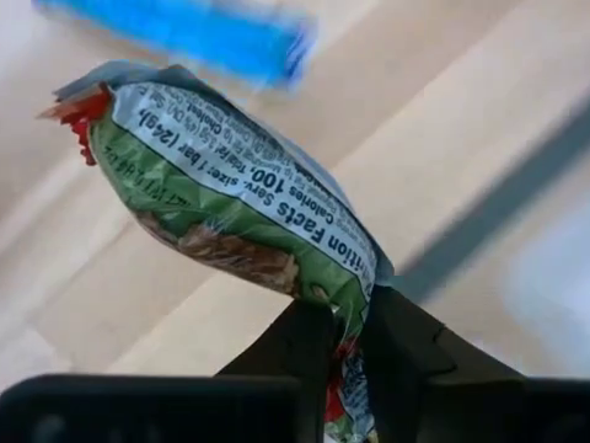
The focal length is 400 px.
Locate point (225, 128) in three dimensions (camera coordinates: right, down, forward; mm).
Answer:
(-15, -20, 87)

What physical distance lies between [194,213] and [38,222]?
0.170 m

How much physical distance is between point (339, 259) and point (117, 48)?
180 mm

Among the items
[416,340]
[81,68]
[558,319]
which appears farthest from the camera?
[558,319]

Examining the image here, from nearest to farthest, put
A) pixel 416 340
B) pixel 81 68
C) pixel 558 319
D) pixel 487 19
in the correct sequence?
pixel 416 340 → pixel 81 68 → pixel 487 19 → pixel 558 319

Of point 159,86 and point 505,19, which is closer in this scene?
point 159,86

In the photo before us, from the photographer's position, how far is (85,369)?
0.732 feet

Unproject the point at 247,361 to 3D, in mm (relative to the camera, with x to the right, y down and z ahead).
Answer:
(-8, 22, 62)

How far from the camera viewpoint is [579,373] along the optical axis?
0.860 ft

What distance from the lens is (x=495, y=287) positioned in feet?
0.811

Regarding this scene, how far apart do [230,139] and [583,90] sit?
24.6cm

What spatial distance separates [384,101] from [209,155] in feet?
0.536

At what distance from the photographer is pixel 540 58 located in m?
0.231

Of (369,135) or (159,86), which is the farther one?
(369,135)

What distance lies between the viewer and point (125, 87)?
8.1 centimetres

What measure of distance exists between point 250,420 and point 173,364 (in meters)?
0.215

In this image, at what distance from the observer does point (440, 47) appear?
223 millimetres

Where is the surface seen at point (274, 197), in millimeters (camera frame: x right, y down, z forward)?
(-4, -5, 86)

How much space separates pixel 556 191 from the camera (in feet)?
0.798

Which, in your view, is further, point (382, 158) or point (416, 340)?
point (382, 158)

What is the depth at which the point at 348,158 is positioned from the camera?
0.225 meters

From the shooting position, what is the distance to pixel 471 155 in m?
0.234

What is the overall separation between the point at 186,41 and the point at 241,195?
5.14 inches
